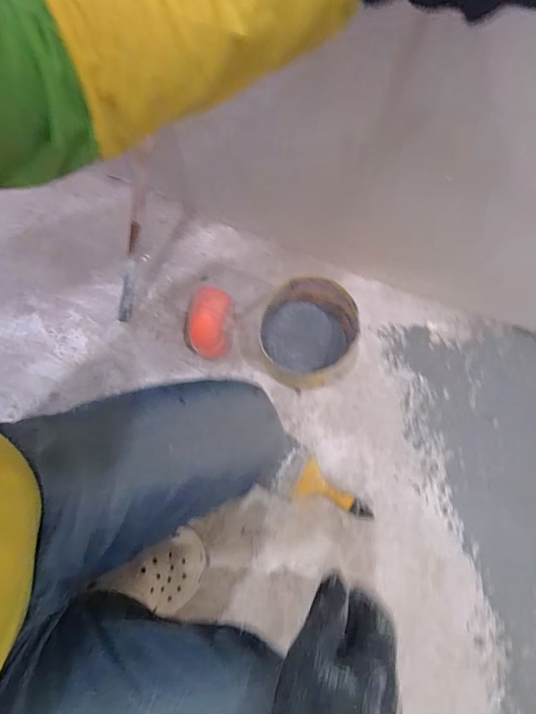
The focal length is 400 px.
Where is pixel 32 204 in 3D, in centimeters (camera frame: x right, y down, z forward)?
(-50.1, -32.3, 84.7)

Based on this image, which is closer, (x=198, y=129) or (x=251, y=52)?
(x=251, y=52)

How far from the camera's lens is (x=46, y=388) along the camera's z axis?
757 mm

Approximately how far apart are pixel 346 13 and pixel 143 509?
0.45 metres

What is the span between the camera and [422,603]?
2.260ft

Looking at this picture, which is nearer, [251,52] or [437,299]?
[251,52]

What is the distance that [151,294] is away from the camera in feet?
2.63

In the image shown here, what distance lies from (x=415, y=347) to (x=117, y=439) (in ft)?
1.97

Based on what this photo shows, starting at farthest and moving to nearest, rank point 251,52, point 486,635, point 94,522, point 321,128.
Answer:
1. point 486,635
2. point 321,128
3. point 94,522
4. point 251,52

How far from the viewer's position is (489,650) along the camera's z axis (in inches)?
26.66

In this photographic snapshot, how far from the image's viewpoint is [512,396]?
76.5 cm

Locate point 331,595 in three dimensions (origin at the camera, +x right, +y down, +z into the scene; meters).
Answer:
(0.051, 0.193, 0.320)

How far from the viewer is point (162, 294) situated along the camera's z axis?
2.643 feet

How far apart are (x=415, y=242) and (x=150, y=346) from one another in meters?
0.53

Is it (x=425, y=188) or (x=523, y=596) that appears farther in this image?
(x=523, y=596)

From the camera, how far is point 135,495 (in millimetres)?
409

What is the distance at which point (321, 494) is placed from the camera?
70.8 centimetres

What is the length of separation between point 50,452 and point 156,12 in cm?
38.8

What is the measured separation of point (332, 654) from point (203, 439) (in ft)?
0.78

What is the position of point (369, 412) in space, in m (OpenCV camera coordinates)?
(0.197, 0.108, 0.771)

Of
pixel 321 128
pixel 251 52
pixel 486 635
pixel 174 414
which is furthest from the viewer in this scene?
pixel 486 635

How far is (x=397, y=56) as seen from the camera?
0.35m

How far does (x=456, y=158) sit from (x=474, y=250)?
21.1 centimetres
